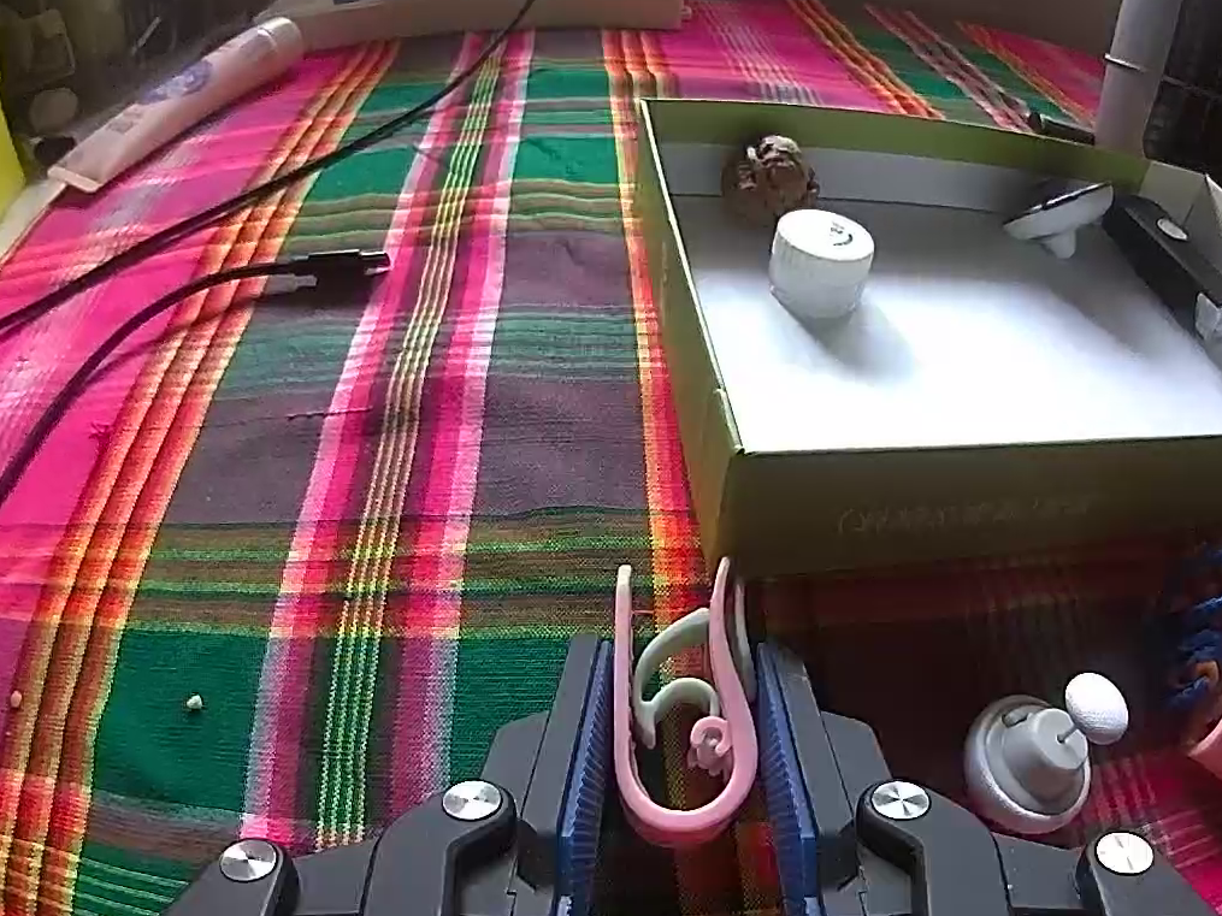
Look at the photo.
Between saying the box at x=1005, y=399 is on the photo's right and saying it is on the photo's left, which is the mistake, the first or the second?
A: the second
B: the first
A: the second
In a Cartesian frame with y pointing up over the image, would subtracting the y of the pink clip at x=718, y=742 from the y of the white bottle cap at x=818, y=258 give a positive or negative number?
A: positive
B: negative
A: positive
